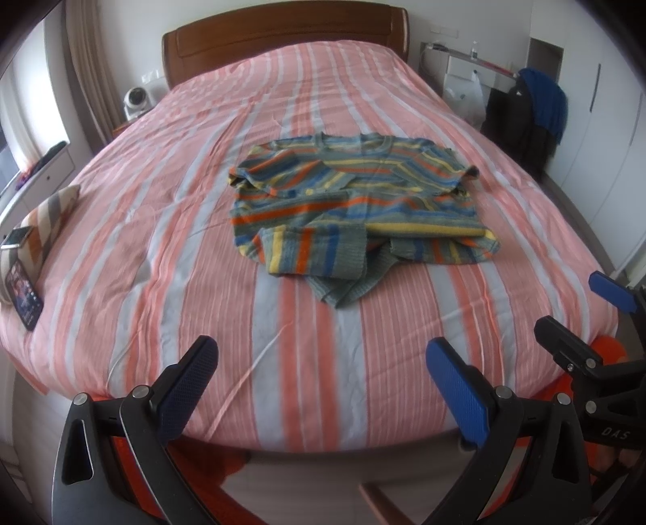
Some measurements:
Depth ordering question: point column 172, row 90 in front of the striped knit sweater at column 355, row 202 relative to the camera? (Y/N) N
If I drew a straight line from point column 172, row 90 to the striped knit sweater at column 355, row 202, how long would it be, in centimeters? Looks like 181.6 cm.
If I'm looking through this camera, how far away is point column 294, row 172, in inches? Estimated at 14.7 in.
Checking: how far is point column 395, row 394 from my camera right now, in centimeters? Close to 20.0 cm.
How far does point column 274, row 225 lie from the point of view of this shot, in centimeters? About 29.5 cm.
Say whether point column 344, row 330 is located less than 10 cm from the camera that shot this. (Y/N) N
